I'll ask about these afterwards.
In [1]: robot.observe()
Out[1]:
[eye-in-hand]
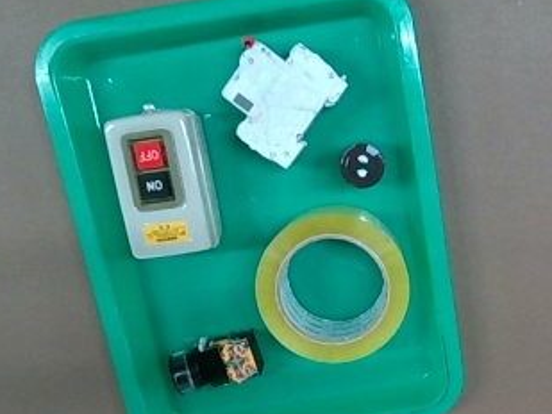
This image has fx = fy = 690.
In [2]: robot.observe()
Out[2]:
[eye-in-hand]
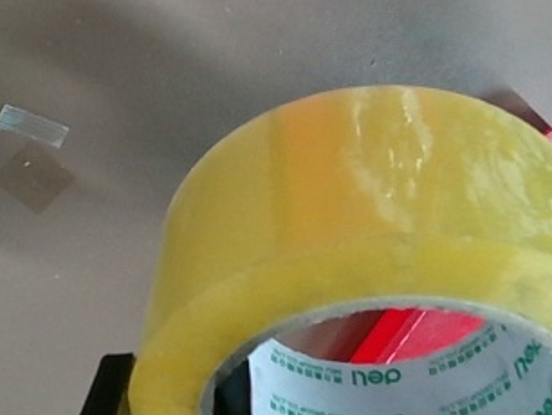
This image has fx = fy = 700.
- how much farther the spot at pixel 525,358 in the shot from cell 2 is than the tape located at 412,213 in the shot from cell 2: 0.057 m
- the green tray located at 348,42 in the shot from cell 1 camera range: 0.517 m
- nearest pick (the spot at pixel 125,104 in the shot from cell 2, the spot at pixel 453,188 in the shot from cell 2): The spot at pixel 453,188 in the shot from cell 2
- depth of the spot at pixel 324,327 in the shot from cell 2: 0.490 m
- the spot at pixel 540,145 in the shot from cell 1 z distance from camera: 0.510 m
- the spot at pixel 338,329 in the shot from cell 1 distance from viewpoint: 0.529 m
